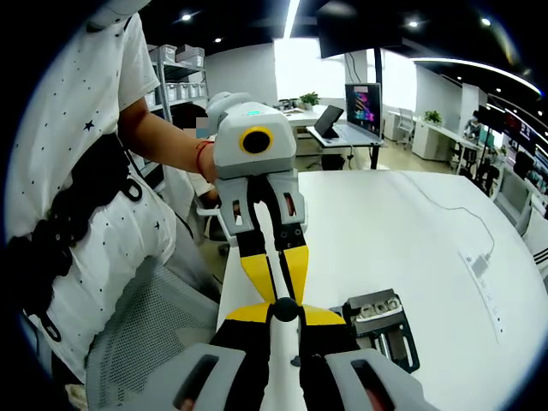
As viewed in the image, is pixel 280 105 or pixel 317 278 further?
pixel 280 105

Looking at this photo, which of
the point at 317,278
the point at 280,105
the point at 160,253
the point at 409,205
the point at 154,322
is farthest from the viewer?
the point at 280,105

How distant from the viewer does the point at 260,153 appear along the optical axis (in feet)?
0.49

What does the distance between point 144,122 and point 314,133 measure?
699 millimetres

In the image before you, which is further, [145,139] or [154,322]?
[145,139]

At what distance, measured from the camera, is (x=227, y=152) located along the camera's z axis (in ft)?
0.47

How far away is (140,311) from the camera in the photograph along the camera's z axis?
16.5cm

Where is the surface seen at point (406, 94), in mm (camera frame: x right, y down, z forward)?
(3095, -3047, 2933)

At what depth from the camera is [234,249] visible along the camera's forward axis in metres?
0.39

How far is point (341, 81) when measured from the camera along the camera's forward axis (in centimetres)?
311.0

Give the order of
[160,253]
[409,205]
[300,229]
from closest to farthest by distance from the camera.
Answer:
1. [300,229]
2. [160,253]
3. [409,205]

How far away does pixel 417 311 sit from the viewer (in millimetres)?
224

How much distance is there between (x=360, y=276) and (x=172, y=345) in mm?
345

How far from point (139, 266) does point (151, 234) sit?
5.1 cm

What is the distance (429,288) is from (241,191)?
38.0 centimetres

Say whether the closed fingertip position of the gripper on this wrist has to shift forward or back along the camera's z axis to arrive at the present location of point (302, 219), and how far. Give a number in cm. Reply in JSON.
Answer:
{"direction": "forward", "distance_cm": 3.4}

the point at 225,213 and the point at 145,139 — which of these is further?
the point at 145,139

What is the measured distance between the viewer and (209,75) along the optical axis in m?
3.12

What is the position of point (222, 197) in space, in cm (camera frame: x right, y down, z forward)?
(-5.5, -1.8, 16.2)

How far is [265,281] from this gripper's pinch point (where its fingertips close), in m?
0.02

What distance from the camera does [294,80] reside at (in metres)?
3.20

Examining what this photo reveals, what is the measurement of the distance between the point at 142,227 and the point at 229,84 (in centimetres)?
451.8

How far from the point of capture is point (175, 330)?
7.96 inches

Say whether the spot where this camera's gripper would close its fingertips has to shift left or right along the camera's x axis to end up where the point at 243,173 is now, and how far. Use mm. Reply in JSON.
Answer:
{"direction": "left", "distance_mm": 41}

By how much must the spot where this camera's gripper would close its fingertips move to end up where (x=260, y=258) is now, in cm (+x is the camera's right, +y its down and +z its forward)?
(-2.0, -3.0, 1.1)

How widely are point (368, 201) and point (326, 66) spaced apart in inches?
164.98

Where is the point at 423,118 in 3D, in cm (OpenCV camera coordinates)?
(299.0, -208.1, 252.8)
